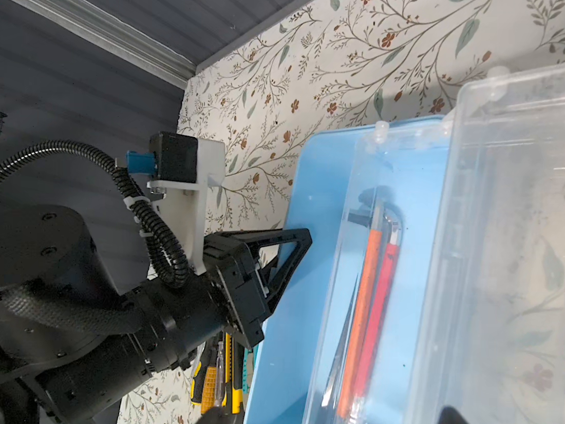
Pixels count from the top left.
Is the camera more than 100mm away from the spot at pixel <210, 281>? yep
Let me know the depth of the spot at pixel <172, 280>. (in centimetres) Seen from the camera, the spot at pixel <172, 280> lies at a depth of 24.3cm.
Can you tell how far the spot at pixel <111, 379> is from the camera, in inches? Along the camera's viewing axis, the spot at pixel <111, 379> is 8.7in out.
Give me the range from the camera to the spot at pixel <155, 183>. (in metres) The camera sees the spot at pixel <155, 183> at a depth of 0.247m.
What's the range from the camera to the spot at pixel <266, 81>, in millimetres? Seen from the camera, the spot at pixel <266, 81> lies at a depth of 542mm.
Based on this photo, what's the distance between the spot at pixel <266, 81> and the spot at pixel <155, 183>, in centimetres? The spot at pixel <155, 183> lies at a distance from the spot at pixel <266, 81> of about 34.5cm.
